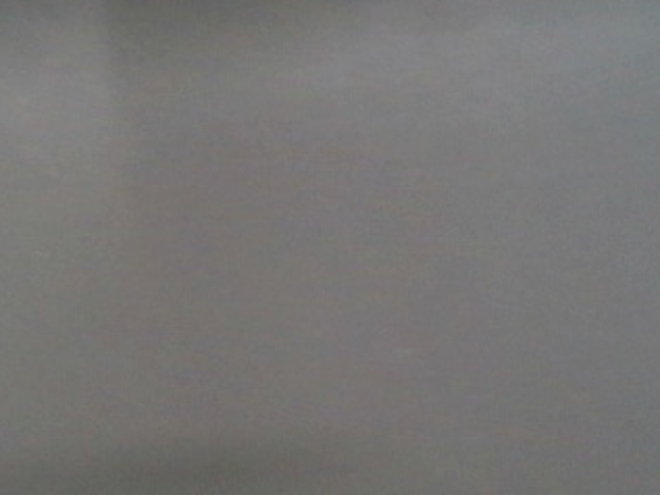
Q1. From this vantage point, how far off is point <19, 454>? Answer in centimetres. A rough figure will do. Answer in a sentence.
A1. Relative to the camera, point <19, 454> sits at a depth of 64 cm.

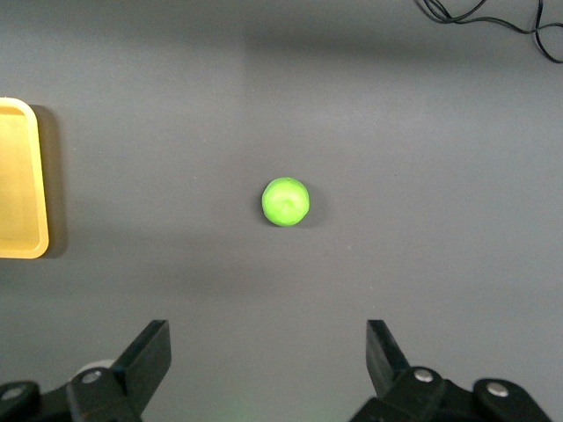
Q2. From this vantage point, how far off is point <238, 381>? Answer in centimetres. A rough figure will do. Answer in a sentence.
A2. Relative to the camera, point <238, 381> sits at a depth of 66 cm.

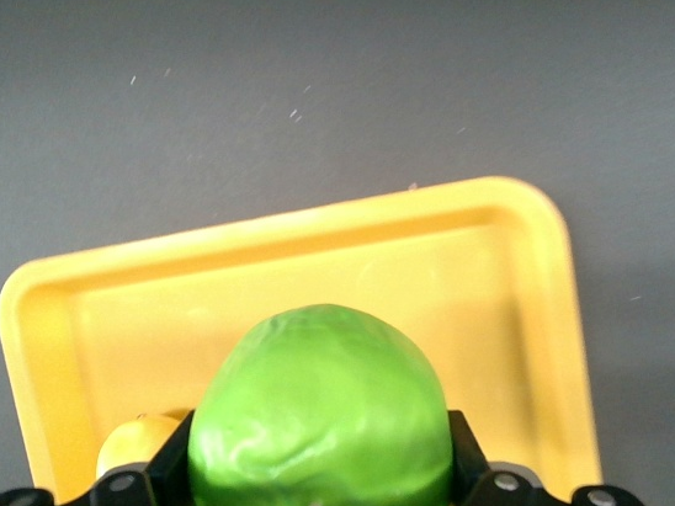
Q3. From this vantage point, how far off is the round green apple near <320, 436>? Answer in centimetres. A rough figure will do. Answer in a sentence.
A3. Relative to the camera, the round green apple near <320, 436> sits at a depth of 11 cm.

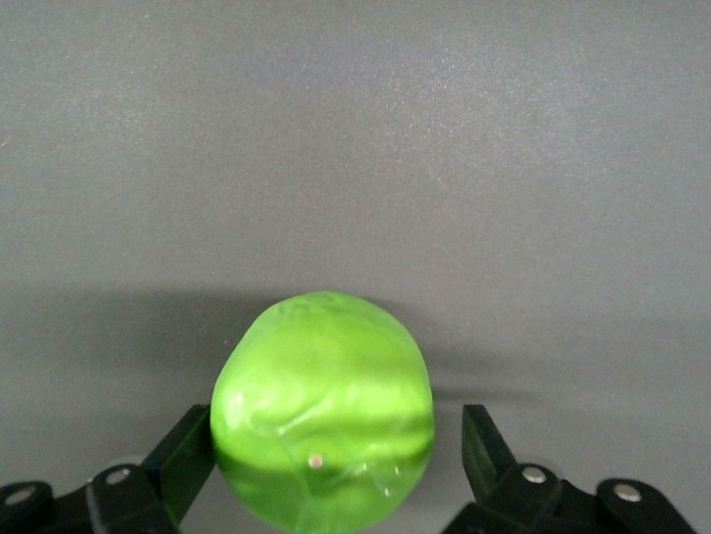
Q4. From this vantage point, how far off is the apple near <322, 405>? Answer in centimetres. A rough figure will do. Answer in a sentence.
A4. Relative to the camera, the apple near <322, 405> sits at a depth of 12 cm.

